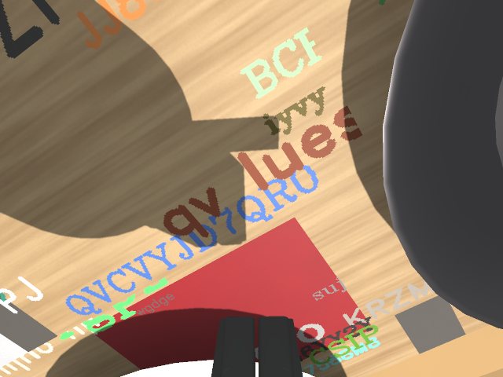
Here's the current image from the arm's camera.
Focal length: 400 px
How far must the jaws travel forward to reach the level of the surface at column 449, row 323 in meters? Tell me briefly. Roughly 0.050 m.
Say how far the tool tip is from the surface at column 390, row 251. In meters, please. Tell me briefly. About 0.075 m straight-line.
For this image, determine the depth of the surface at column 52, row 215. In meters, please. Tell me briefly. Depth: 0.149 m.
Is my end effector aligned on the surface at column 52, row 215 inside 0.04 m? no
how far left or right do the fingers have to go to be in line with the surface at column 449, row 323
In meters, please. Answer in a sentence. It's 0.095 m right.
